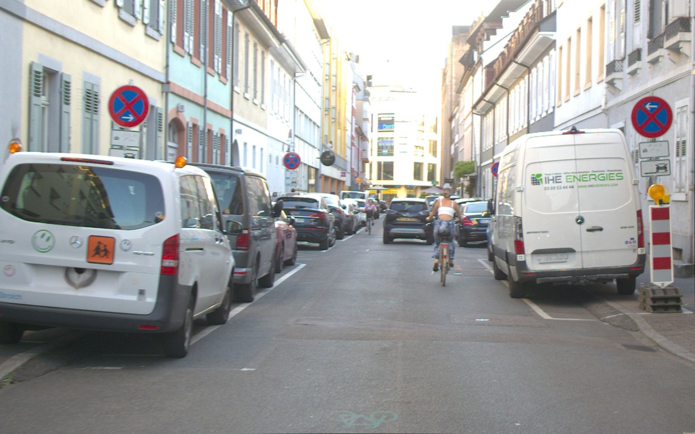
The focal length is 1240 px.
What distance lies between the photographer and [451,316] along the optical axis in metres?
17.0

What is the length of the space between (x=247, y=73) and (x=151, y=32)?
16115 mm

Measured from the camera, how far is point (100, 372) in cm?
1113

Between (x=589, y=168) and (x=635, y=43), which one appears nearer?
(x=589, y=168)

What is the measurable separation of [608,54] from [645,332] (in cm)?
2326

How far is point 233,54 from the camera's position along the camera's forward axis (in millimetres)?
39873

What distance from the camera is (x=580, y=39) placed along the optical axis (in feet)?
146

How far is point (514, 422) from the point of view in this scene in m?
8.93

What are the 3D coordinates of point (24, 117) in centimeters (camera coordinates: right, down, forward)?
(-478, -141, 1851)

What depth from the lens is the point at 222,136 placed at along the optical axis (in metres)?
37.4

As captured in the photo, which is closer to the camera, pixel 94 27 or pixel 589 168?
pixel 589 168

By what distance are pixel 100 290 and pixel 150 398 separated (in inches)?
55.3

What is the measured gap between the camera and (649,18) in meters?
31.0

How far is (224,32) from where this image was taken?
1473 inches

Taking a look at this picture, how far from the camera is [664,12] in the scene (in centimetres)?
2877

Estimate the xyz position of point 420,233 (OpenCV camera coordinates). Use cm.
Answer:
(255, 71, 4170)

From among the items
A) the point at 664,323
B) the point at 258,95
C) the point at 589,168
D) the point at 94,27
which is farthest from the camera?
the point at 258,95

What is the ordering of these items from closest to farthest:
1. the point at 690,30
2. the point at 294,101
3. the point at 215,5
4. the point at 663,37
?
the point at 690,30 → the point at 663,37 → the point at 215,5 → the point at 294,101

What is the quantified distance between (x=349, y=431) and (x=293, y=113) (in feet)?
169

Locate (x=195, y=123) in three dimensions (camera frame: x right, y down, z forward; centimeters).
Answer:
(-396, -235, 3277)

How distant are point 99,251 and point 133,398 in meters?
1.64

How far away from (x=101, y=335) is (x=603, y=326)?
307 inches

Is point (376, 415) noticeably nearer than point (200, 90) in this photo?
Yes
